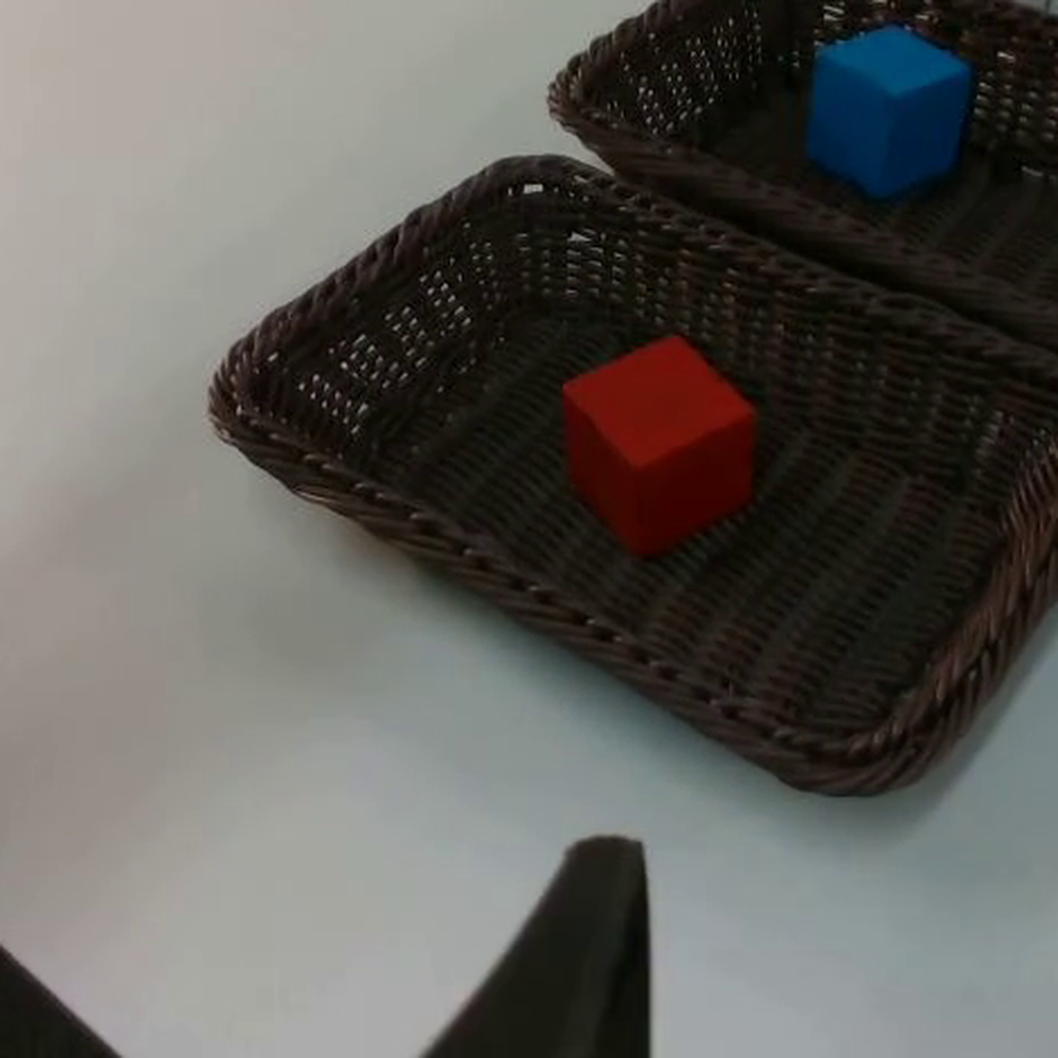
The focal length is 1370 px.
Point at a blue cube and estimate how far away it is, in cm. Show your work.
Location: (890, 91)
Edge pixels: (879, 197), (900, 27)
Apparent size = √((900 - 879)² + (197 - 27)²) = 171 px
Real size ≈ 7.6 cm
Depth = focal length × real size / apparent size = 1370 × 7.6 / 171 = 60.9 cm
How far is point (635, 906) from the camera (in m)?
0.102
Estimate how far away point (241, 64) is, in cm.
73.8
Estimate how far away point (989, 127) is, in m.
0.642
